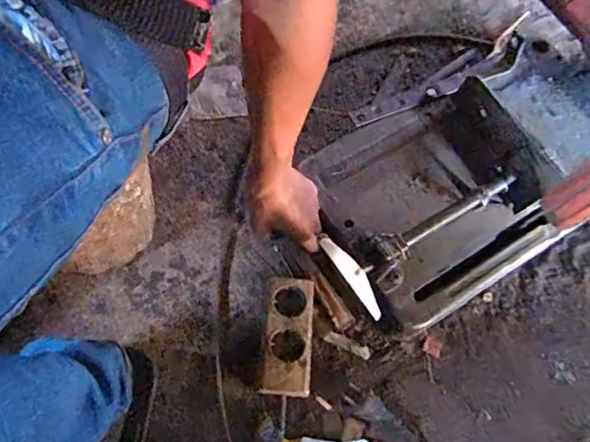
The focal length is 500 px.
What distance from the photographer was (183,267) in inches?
25.72

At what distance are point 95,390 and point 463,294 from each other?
44.4 cm

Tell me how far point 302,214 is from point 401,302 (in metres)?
0.159

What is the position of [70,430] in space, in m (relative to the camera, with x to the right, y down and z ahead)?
(-0.190, 0.177, 0.397)

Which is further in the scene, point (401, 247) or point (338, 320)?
point (338, 320)

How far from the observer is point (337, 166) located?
678 millimetres

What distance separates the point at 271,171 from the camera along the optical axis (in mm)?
523

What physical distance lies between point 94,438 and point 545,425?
0.540 m

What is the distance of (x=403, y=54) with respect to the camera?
2.724 ft

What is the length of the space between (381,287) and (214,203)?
25.4 cm

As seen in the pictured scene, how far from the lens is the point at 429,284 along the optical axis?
2.103 feet

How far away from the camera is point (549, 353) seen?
693 mm

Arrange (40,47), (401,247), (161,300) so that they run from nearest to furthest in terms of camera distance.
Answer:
(40,47) < (401,247) < (161,300)

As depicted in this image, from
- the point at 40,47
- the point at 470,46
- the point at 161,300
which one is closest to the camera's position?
the point at 40,47

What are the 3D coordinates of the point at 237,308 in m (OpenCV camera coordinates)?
(-0.077, 0.114, 0.641)

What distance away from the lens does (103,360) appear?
18.72 inches

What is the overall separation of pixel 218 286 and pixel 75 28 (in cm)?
42.7

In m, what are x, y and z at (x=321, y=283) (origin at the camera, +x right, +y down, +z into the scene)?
(0.031, 0.082, 0.660)

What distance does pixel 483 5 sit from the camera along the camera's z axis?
35.20 inches

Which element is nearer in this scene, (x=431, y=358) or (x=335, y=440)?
(x=335, y=440)

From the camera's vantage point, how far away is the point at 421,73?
0.810 meters

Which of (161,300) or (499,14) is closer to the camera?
(161,300)
